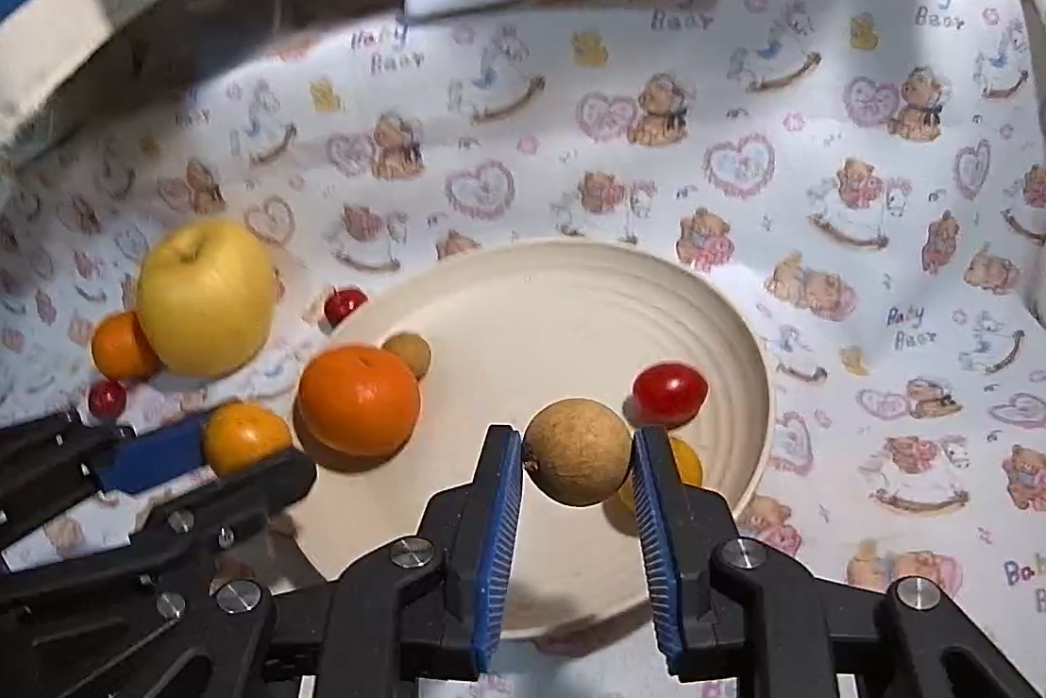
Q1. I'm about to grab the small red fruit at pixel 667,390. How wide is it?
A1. 1.1 inches

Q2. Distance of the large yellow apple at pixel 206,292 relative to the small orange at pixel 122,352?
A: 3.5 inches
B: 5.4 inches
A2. A

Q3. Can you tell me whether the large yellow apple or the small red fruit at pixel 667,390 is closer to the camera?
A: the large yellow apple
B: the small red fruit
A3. B

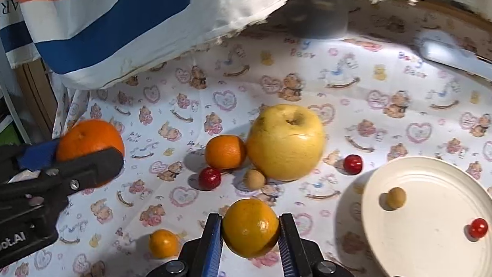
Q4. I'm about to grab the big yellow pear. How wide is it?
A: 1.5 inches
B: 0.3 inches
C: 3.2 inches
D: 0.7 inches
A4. C

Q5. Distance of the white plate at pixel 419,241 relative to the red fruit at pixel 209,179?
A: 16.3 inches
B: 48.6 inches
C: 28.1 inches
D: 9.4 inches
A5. D

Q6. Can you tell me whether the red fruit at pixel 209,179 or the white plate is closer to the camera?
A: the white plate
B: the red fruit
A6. A

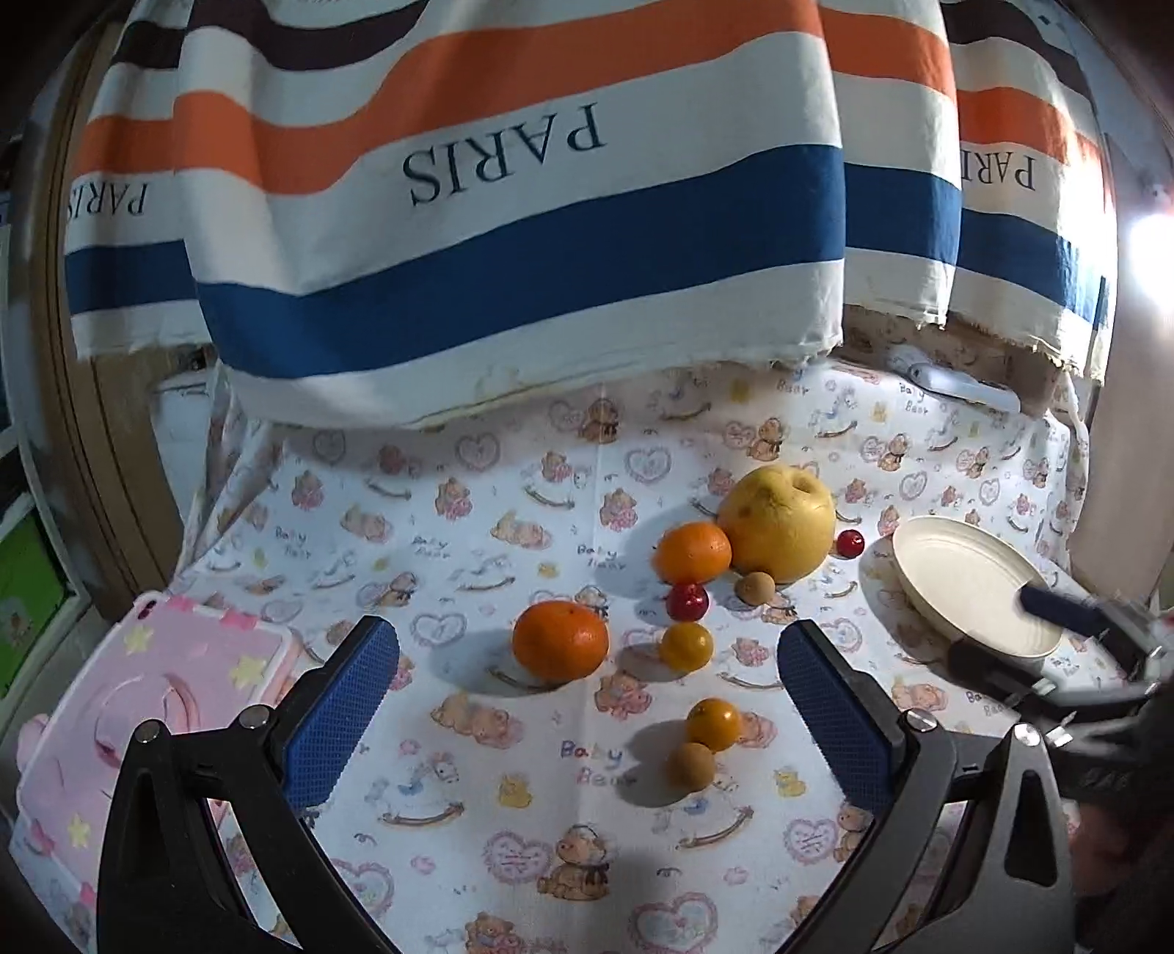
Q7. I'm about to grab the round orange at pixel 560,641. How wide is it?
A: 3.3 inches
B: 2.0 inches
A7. B

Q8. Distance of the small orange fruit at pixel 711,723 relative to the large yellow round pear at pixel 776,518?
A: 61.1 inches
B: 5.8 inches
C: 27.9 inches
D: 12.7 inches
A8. B

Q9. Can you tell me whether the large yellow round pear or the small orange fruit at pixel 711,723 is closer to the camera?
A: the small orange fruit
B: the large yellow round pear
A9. A

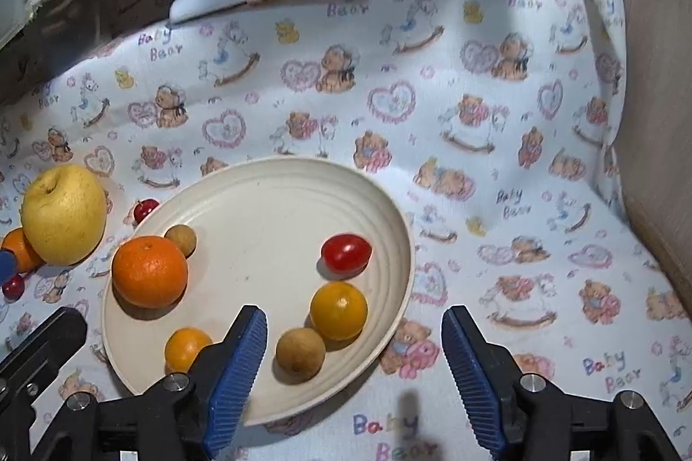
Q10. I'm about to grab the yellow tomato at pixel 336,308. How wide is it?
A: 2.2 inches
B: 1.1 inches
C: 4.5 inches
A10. B

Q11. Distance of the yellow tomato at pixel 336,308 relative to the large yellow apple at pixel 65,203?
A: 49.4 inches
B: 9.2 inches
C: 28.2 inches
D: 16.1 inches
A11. B

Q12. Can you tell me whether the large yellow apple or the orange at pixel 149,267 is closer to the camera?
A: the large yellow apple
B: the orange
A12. B

